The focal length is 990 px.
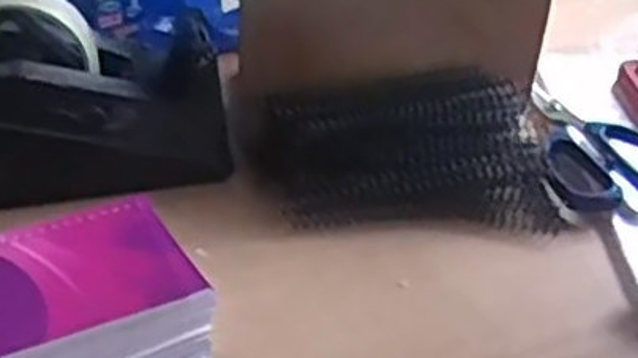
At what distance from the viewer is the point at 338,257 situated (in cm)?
57.7

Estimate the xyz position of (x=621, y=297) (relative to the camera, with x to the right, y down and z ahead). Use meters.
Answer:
(0.169, 0.066, 0.556)

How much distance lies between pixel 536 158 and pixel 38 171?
307 mm

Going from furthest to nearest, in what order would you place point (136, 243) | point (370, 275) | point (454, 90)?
1. point (454, 90)
2. point (370, 275)
3. point (136, 243)

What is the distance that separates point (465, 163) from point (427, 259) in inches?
3.07

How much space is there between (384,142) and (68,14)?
202mm

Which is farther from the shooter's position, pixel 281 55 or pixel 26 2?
pixel 281 55

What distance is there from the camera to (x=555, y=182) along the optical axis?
62.4 cm

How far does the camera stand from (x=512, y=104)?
0.64 meters

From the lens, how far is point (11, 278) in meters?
0.48

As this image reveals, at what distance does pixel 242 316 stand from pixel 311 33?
20.9cm

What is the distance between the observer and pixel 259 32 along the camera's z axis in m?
0.65

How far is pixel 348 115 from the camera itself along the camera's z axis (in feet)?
1.97

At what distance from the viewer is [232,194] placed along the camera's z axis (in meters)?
0.63

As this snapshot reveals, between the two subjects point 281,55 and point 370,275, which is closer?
point 370,275

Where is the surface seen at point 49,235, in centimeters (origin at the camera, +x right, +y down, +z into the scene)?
(-13.6, 2.9, 50.3)

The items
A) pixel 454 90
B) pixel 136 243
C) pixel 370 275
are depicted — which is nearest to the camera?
pixel 136 243

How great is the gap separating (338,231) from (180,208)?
0.327 feet

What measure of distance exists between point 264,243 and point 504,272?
141 mm

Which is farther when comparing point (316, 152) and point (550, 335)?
point (316, 152)

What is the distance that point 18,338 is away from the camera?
45.1 cm

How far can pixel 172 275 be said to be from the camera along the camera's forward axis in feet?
1.59

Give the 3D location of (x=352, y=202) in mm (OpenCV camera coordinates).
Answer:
(20, 14, 594)
